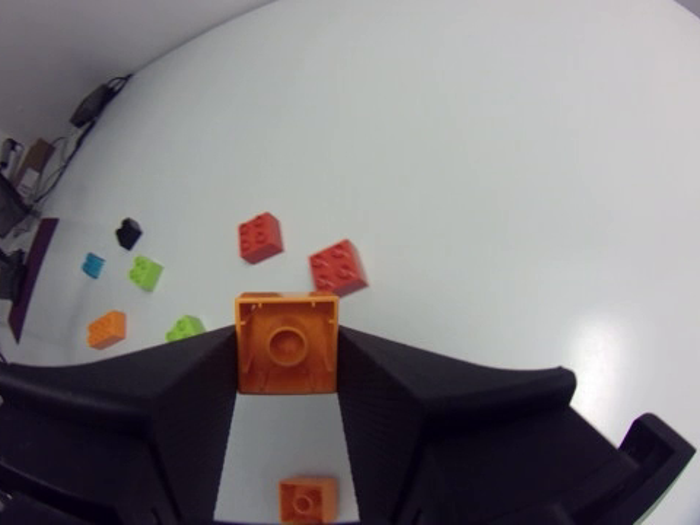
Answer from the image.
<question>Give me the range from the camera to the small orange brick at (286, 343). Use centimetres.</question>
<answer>10.3 cm</answer>
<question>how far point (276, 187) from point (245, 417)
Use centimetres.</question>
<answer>20.2 cm</answer>
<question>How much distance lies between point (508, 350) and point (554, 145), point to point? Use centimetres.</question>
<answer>15.2 cm</answer>
